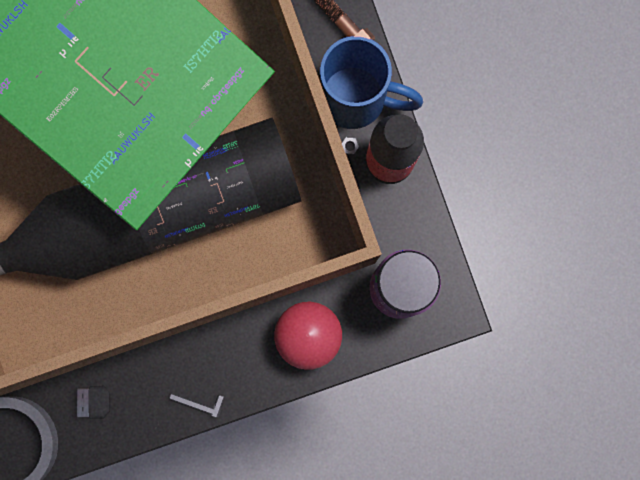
From where the picture was taken, the bottle at (189, 212) is about 41.8 inches away.
Comparing the surface at (395, 415) and the ball at (308, 335), the smaller distance from the camera belongs to the ball at (308, 335).
The image puts the hex key at (199, 405) at a depth of 44.1 inches.
